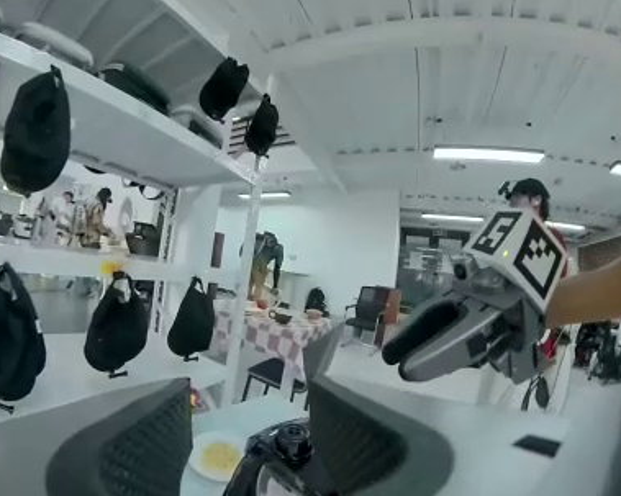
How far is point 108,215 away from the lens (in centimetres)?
290.6

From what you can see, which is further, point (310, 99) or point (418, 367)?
point (310, 99)

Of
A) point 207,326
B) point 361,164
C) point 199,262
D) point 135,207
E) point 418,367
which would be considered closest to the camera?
point 418,367

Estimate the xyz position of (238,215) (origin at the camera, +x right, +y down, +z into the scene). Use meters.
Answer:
(-1.403, -0.663, 4.722)

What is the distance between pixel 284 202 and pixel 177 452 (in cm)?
492.6

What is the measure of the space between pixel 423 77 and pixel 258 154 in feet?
6.654

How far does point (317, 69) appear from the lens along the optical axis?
6.906 ft

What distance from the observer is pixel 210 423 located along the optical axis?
0.494 metres

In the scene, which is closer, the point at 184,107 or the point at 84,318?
the point at 184,107

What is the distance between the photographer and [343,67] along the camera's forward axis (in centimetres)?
206.6

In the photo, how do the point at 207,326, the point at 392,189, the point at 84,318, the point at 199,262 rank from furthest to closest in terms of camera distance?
the point at 392,189 → the point at 84,318 → the point at 199,262 → the point at 207,326

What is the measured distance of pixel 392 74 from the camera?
2.073 meters

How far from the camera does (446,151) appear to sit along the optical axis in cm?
253.4

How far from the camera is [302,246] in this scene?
15.070ft

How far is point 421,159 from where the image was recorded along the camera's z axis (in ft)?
11.239

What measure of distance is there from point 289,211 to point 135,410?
15.822ft

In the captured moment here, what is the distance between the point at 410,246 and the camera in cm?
480.6

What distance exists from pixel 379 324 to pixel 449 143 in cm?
275.9

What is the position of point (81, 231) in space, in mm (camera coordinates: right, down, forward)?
(-3026, -258, 2407)

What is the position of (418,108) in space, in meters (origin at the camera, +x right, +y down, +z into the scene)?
(1.214, -1.475, 2.502)

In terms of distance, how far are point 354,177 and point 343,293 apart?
6.632 ft

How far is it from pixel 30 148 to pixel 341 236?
4341 millimetres

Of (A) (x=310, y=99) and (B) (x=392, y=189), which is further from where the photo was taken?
(B) (x=392, y=189)
